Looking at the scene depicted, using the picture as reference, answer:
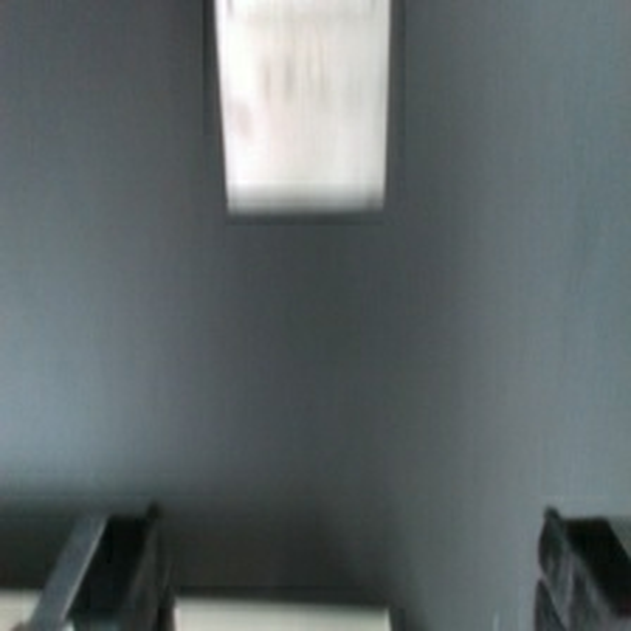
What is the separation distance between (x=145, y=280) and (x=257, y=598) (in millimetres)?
72

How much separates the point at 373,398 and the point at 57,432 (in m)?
0.10

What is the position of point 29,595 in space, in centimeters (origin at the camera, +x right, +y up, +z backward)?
(-9.7, -5.3, -14.8)

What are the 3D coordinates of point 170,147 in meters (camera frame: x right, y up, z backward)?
(-0.038, 0.024, -0.114)

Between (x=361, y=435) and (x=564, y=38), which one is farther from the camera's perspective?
(x=361, y=435)

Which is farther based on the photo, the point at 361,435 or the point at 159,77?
the point at 361,435

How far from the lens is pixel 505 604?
0.517 feet

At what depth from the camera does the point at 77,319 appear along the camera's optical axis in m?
0.12

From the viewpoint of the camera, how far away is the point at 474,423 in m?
0.14

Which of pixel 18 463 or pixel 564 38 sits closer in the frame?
pixel 564 38

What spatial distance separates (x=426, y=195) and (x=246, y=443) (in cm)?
6.8

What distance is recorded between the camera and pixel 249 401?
134mm

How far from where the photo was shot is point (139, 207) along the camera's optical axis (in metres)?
0.12

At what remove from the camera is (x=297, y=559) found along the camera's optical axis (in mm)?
149

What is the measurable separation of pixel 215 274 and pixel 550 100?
9.2 cm

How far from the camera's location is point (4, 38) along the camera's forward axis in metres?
0.11

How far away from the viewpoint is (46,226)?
0.12 meters

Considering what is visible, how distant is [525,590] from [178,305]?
0.13 m

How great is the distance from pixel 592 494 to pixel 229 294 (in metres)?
0.12

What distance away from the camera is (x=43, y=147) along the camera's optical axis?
4.46 inches

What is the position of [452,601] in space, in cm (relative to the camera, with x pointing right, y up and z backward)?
(4.6, -5.7, -15.6)
